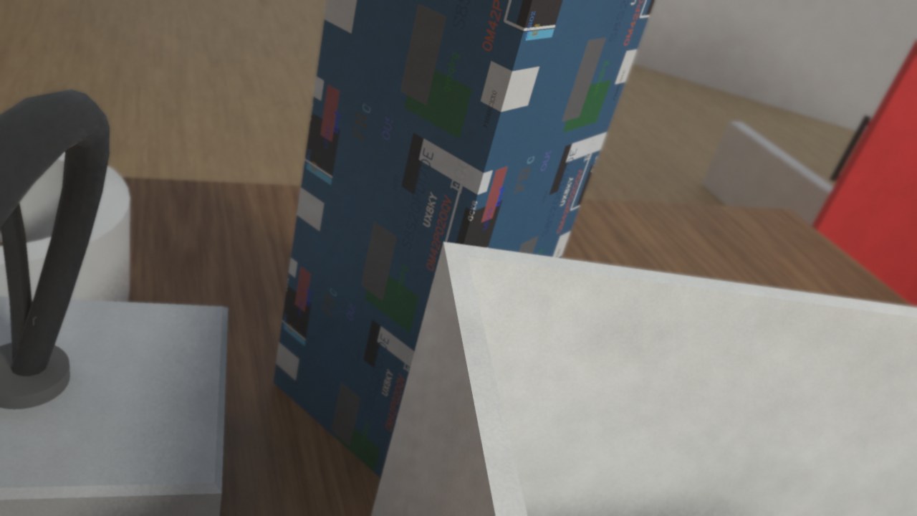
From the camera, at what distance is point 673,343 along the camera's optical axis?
230mm

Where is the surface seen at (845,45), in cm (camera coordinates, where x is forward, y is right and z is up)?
(308.9, 159.1, 87.4)

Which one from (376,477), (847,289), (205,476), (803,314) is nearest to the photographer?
(205,476)

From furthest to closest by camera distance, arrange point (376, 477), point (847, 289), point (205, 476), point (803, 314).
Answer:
point (847, 289) > point (376, 477) > point (803, 314) > point (205, 476)

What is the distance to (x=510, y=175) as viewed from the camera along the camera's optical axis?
22.5 cm

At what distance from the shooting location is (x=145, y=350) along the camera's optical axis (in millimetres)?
238

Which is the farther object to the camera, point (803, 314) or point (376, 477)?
point (376, 477)

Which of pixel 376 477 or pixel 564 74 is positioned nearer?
pixel 564 74

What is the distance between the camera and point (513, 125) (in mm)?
211

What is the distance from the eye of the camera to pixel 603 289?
215 mm

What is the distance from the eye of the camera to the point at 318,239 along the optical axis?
0.27 m

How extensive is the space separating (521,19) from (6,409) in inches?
6.88

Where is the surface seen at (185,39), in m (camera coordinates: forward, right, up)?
(2.291, -0.832, 0.668)

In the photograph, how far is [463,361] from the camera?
0.17 meters

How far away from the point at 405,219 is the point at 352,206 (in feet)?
0.08

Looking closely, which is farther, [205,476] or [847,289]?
[847,289]

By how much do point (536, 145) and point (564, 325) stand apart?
0.180 feet

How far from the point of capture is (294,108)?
204.9cm

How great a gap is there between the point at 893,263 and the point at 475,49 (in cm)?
145.7

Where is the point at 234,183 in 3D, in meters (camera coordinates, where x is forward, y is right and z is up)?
(0.444, -0.132, 0.044)

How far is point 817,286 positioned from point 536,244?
0.33 meters

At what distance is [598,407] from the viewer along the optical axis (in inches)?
9.50

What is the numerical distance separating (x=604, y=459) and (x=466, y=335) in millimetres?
108
